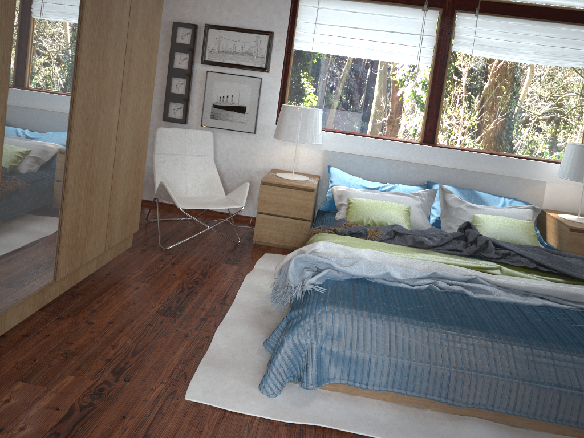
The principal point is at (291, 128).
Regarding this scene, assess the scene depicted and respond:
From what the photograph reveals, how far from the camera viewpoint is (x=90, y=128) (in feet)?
7.75

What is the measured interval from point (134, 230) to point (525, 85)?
3.40 metres

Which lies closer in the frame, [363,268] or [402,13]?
[363,268]

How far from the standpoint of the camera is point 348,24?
4424 millimetres

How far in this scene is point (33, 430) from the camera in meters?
1.64

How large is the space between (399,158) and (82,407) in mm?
3144

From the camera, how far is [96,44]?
231 cm

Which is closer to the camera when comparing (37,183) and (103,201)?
(37,183)

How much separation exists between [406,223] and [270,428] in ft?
6.50

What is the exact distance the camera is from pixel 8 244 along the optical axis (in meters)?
1.90

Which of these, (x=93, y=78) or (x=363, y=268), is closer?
(x=93, y=78)

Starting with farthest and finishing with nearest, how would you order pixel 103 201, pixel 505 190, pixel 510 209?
pixel 505 190 > pixel 510 209 > pixel 103 201

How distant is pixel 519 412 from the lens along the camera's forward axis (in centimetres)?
195

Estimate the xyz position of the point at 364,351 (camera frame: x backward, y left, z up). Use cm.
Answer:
(-202, -30, -90)

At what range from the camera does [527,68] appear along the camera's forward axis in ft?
14.1

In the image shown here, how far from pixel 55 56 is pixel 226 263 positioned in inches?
74.7

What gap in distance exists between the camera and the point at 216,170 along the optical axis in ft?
13.6

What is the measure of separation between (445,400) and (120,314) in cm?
156

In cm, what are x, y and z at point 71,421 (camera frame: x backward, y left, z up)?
(-171, 76, -100)

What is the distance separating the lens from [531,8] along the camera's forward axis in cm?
427

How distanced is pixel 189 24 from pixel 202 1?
0.80ft

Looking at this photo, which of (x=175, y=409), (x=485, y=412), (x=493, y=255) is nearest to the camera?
(x=175, y=409)

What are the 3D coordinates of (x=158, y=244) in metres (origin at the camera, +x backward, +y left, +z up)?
(-3.58, 0.96, -0.84)
